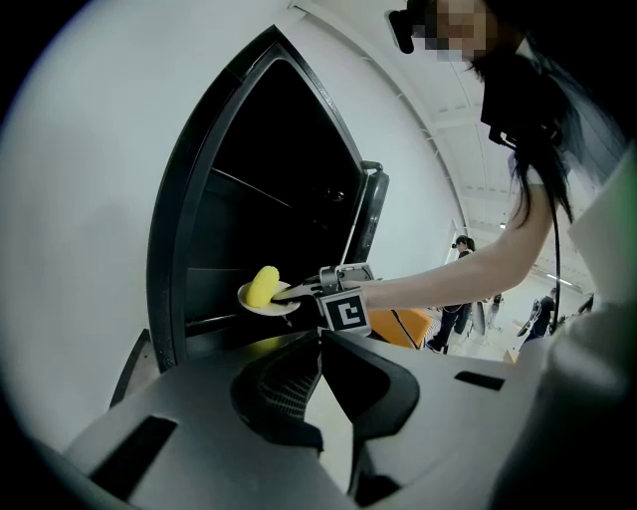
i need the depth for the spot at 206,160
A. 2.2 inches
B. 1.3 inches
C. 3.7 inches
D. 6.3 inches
C
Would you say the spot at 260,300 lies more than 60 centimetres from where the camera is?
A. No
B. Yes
A
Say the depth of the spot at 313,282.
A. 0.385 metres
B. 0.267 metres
B
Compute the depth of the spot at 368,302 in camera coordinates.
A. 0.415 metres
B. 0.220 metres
B
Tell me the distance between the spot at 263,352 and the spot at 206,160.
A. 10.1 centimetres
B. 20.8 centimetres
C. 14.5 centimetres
C
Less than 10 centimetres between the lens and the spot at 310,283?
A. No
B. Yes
A
